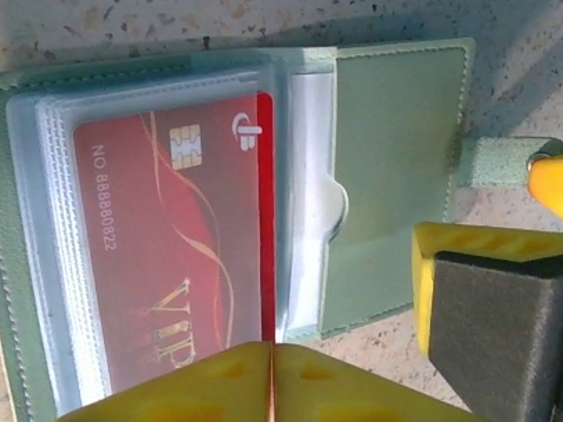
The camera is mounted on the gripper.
The camera's distance to the card holder near 396,162 is greater than its distance to the credit card near 173,244 by 4.3 cm.
Of pixel 560,246 and pixel 316,246, nearest the camera position is pixel 560,246.
The camera sees pixel 275,78 at a depth of 15.1 cm.
